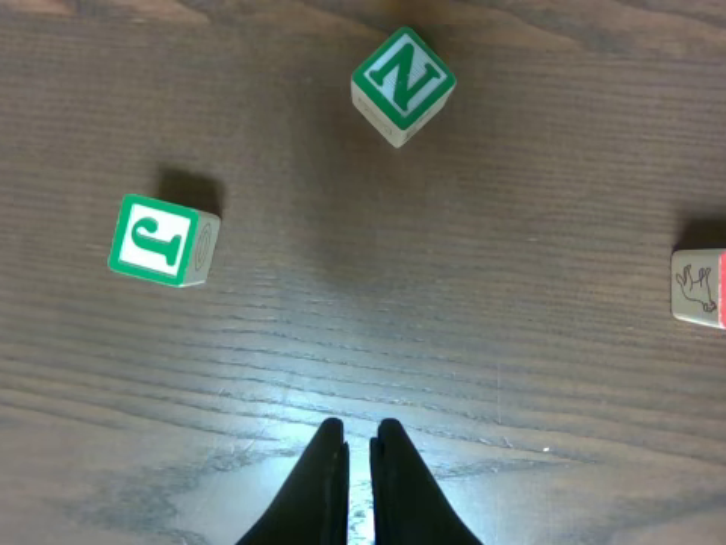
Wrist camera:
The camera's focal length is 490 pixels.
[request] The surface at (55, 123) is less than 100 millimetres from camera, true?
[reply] no
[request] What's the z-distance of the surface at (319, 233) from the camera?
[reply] 215 millimetres
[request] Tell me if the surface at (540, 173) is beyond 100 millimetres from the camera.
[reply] yes
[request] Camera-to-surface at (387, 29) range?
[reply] 211 millimetres
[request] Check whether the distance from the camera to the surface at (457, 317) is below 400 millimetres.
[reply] yes
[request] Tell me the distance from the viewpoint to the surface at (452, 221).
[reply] 215 millimetres
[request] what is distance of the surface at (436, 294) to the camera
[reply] 216 millimetres
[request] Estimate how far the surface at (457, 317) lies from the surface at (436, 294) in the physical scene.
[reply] 14 millimetres
